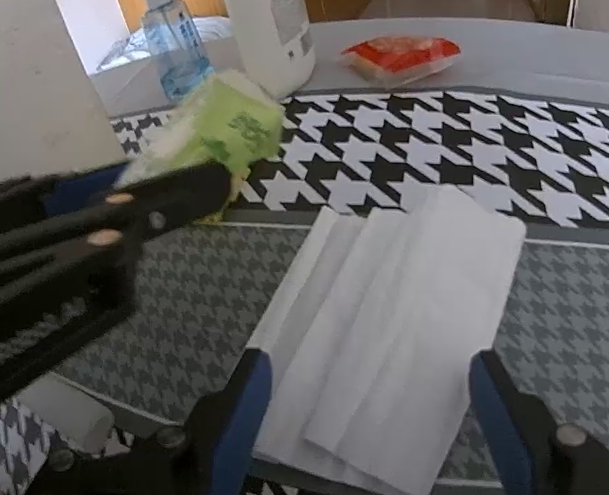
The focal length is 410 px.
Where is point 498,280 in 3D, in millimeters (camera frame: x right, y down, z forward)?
(75, 13, 144)

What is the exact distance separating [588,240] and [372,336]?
10.9 centimetres

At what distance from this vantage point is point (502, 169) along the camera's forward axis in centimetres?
19.0

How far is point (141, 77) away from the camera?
0.417 meters

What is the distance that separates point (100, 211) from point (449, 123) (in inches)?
7.96

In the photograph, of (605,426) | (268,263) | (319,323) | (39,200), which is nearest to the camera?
(605,426)

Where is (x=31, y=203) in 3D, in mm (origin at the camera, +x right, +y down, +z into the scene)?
(-102, -16, 123)

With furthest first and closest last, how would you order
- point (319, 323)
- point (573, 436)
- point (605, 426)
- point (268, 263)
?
point (268, 263) > point (319, 323) > point (605, 426) > point (573, 436)

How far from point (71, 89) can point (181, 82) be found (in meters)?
0.134

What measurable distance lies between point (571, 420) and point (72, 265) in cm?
15.1

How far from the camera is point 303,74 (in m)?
0.287

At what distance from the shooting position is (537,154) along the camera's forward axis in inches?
7.53

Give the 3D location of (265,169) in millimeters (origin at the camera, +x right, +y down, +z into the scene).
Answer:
(-23, -46, 233)

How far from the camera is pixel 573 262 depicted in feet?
0.476

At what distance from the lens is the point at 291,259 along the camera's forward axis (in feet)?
0.605

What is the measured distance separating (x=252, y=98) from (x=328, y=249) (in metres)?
0.074

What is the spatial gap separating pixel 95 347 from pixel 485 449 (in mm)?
179

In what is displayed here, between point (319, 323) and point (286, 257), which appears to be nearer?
point (319, 323)

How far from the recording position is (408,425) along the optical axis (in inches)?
4.72

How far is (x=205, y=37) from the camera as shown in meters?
1.182

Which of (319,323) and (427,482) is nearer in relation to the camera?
(427,482)

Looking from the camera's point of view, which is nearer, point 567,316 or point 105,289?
point 105,289

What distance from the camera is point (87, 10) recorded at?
45.92 inches
